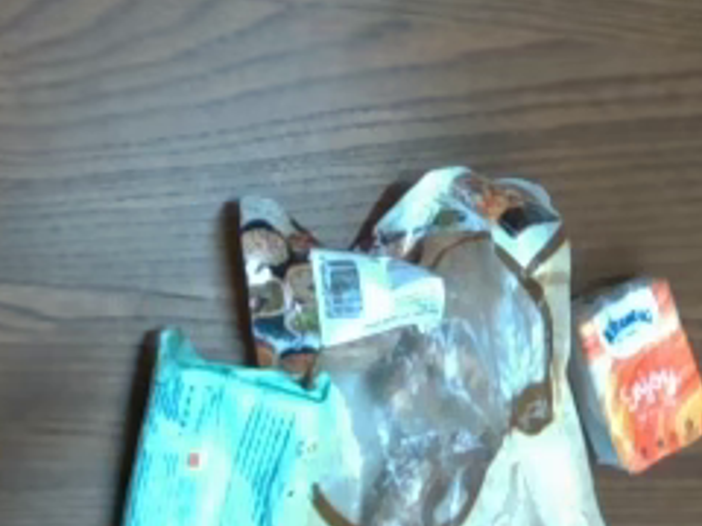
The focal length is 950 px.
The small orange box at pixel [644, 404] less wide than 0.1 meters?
Yes
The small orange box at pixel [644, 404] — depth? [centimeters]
41.4 centimeters
